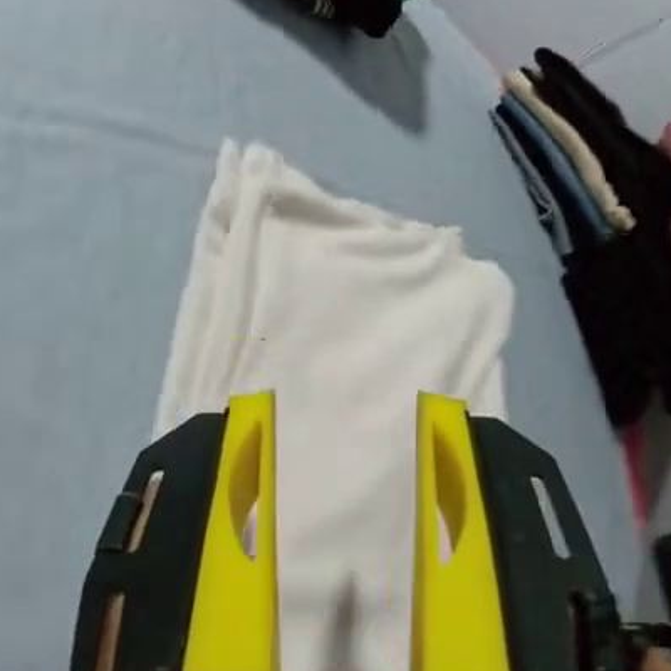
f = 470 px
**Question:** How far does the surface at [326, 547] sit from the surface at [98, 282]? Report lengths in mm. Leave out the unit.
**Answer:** 178

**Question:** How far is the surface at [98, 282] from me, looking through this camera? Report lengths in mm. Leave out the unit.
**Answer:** 217

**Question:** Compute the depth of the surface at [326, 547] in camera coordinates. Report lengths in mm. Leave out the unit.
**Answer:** 231

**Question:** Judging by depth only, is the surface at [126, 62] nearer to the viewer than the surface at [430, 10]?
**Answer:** yes

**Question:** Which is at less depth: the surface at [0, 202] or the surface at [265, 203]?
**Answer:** surface at [0, 202]

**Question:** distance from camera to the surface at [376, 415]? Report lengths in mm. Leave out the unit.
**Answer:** 294

